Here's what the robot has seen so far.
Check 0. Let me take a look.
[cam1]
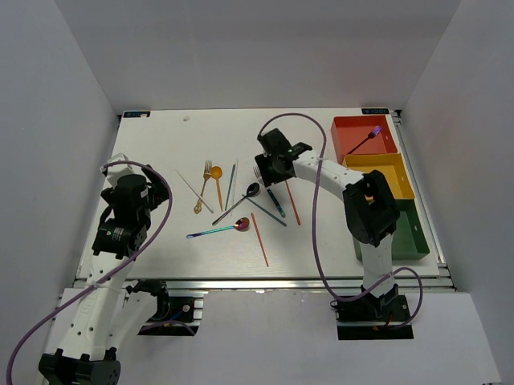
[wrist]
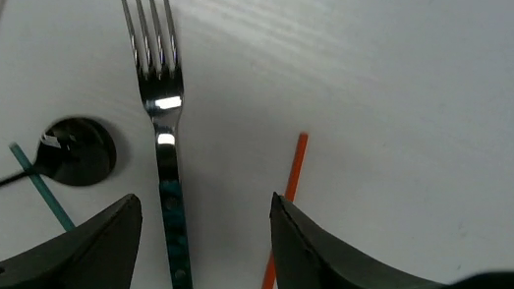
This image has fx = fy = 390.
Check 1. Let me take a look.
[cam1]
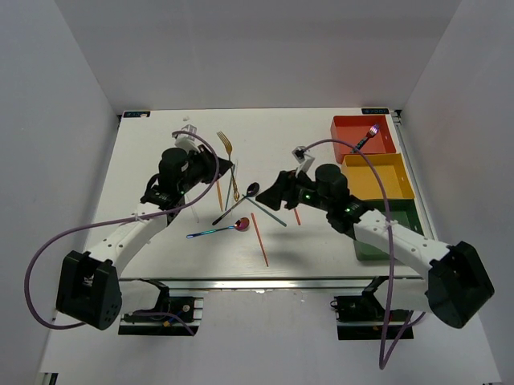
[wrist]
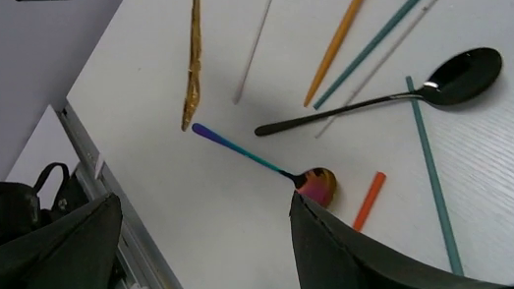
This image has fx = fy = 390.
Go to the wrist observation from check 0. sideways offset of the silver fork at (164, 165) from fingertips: 2.6 cm left
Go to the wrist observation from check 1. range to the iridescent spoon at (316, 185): 31.5 cm
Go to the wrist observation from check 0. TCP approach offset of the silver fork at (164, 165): 5.2 cm
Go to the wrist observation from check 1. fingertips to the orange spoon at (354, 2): 28.9 cm
